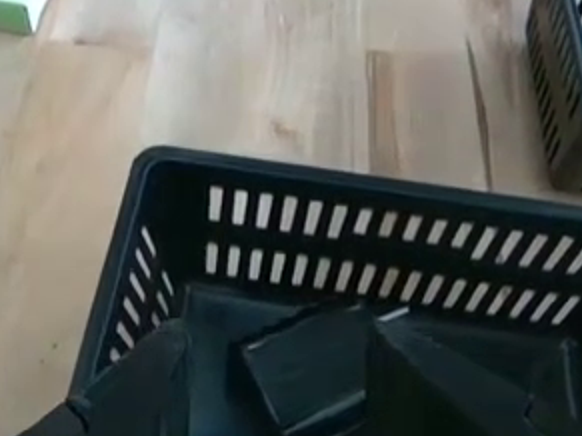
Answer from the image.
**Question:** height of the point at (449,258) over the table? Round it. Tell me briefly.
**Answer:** It's 3 cm up.

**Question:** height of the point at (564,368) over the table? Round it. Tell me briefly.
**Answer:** It's 0 cm up.

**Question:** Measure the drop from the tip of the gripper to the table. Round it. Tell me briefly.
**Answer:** The tips are 9 cm up.

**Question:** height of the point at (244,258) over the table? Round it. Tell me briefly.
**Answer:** It's 2 cm up.

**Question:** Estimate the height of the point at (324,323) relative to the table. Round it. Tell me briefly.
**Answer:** Its height is 3 cm.

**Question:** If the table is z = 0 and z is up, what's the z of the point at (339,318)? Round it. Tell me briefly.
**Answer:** Its height is 3 cm.

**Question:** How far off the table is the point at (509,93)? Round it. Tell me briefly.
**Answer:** It's 0 cm up.

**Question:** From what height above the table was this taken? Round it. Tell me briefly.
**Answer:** It's 19 cm up.

